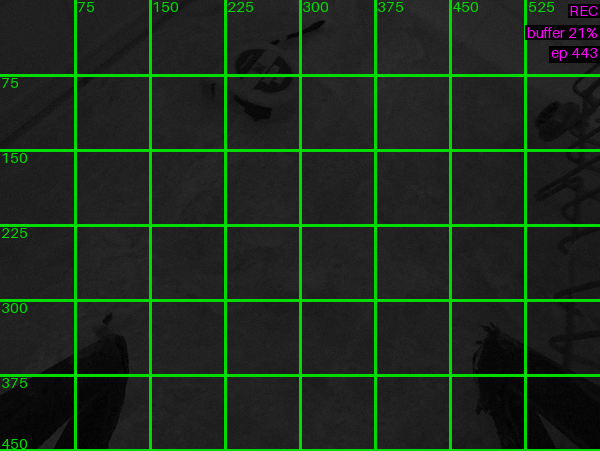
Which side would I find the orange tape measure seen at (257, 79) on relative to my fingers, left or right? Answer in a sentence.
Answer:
I'm going with left.
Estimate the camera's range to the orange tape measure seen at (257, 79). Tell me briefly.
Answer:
25 centimetres.
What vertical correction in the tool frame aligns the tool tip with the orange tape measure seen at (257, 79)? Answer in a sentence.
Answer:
You need 5 centimetres up.
